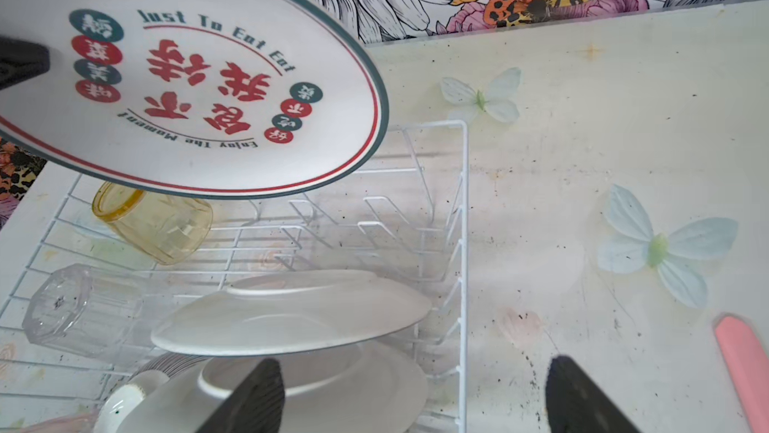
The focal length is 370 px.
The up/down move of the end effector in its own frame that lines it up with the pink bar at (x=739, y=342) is 14.8 cm down.
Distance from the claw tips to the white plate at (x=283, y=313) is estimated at 14.9 cm.
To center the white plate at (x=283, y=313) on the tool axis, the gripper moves 7.5 cm to the left and 8.4 cm down.
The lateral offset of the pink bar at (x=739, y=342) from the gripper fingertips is 24.7 cm to the right.
